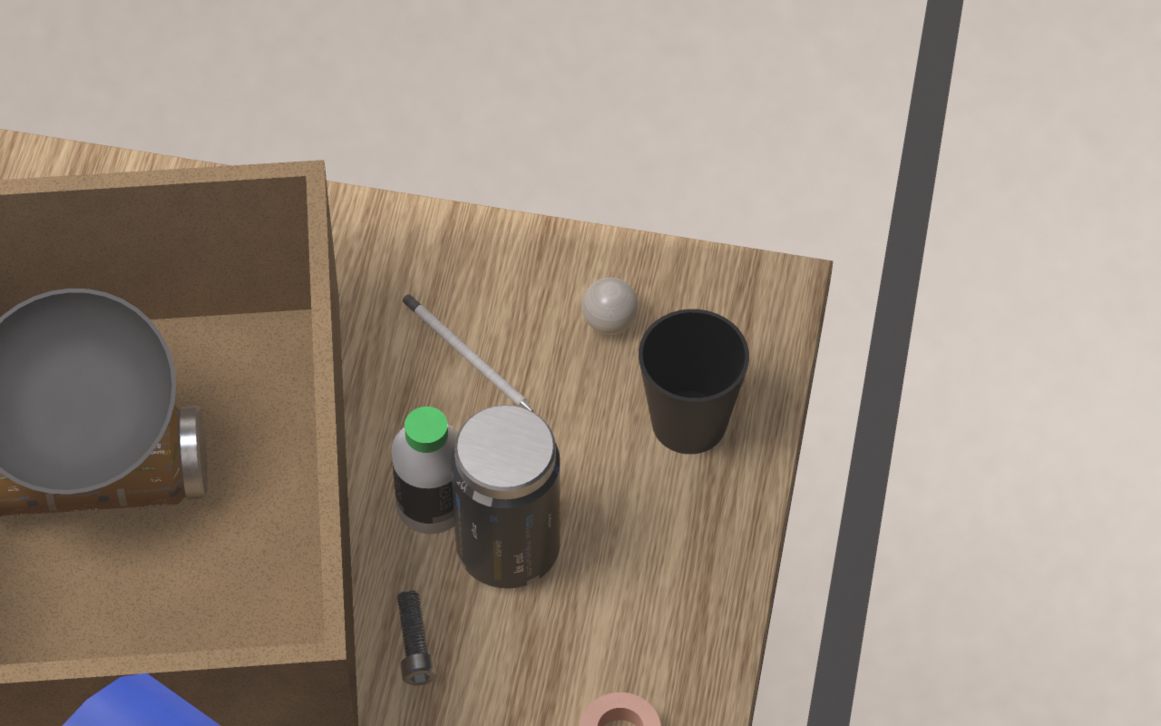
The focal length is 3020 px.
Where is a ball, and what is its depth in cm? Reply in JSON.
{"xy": [609, 306], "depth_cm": 223.6}
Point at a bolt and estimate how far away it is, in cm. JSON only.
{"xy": [414, 642], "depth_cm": 210.4}
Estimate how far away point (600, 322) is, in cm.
224.2
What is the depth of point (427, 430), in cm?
209.5
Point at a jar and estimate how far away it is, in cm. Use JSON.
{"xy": [506, 496], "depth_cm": 204.2}
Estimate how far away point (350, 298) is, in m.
2.29
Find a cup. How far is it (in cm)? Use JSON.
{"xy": [692, 377], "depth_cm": 222.6}
